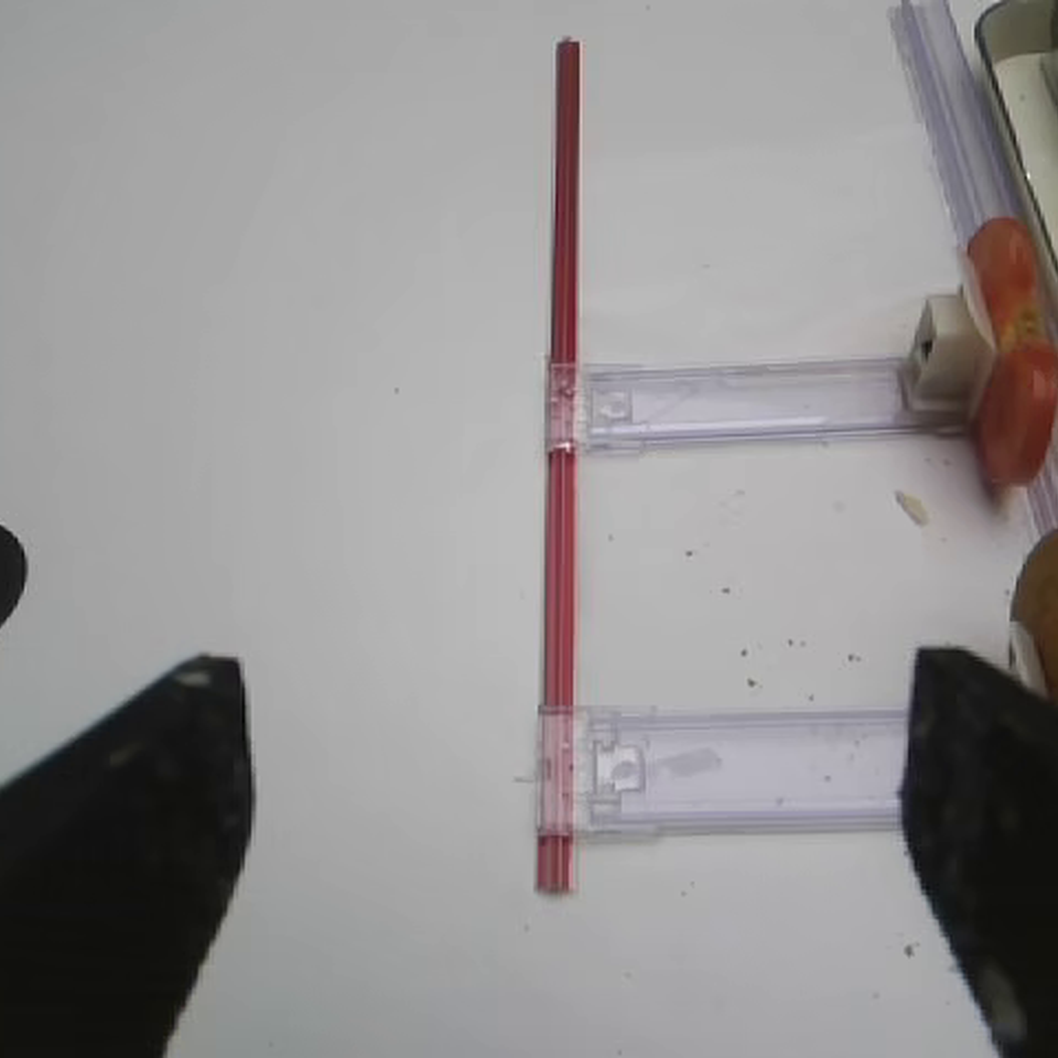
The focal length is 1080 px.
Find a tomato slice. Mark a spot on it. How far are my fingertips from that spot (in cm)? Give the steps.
Where the fingertips would meet: pixel (580, 727), depth ≈ 12.1 cm
Tomato slice: pixel (1017, 413), depth ≈ 33.5 cm
Forward = object depth - fingertip depth = 33.5 - 12.1 = 21.4 cm
Right of the fingertips ≈ 13.7 cm
Down from the fingertips ≈ -4.8 cm
Total distance = sqrt(forward^2 + right^2 + down^2) = sqrt(21.4^2 + 13.7^2 + (-4.8)^2) = 25.9 cm
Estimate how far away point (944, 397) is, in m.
0.38
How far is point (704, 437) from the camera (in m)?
0.40
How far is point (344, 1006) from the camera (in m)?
0.30
